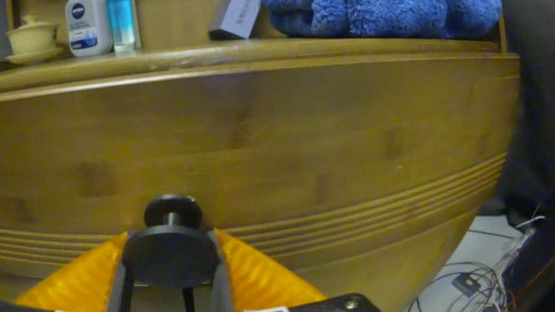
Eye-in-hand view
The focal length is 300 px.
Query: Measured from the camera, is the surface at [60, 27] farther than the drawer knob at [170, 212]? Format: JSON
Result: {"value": true}
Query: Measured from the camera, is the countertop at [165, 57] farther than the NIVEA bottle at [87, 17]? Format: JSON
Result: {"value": false}
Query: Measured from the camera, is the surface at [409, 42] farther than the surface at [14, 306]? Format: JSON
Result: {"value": true}
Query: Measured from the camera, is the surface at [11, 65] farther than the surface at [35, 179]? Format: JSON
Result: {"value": true}
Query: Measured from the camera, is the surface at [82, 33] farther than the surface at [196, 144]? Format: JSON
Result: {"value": true}
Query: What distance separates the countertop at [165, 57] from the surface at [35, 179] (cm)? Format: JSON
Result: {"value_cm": 9.8}
